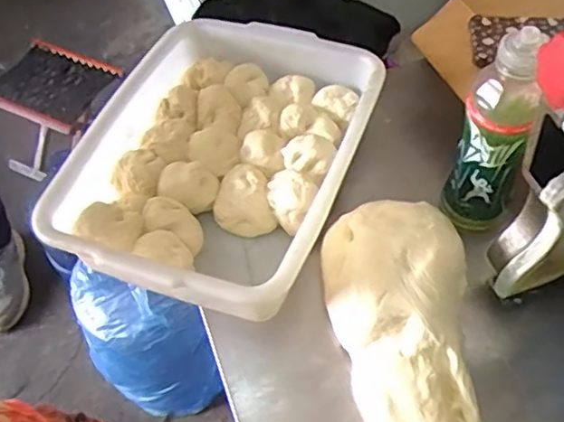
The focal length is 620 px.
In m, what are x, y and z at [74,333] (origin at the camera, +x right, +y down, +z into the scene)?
(-0.484, 0.287, 1.437)

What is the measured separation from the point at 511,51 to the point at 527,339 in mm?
266

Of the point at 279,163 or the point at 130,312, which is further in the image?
the point at 130,312

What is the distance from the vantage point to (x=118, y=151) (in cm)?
68.3

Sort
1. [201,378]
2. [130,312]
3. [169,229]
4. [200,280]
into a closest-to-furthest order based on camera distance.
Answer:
[200,280] < [169,229] < [130,312] < [201,378]

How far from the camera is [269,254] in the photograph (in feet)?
2.140

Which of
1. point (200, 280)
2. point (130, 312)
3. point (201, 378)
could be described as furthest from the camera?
point (201, 378)

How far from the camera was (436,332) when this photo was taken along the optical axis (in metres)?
0.545

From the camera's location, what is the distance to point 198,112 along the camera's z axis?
2.380 feet

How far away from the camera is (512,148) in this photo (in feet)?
1.890

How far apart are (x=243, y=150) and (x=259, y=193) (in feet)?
0.200

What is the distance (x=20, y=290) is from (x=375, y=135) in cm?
117.2

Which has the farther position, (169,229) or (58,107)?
(58,107)

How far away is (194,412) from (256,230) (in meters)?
0.822

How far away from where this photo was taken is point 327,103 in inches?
28.61

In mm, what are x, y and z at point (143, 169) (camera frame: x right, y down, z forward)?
(-151, -45, 673)

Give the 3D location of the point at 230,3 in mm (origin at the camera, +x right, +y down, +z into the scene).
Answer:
(-102, -412, 1235)

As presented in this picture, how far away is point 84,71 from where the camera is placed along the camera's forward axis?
1.584 metres

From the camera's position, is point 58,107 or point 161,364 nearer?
point 161,364

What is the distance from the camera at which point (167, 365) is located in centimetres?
117.2

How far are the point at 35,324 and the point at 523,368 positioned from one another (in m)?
1.230

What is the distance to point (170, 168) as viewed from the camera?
677mm

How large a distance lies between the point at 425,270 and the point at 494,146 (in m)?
0.132
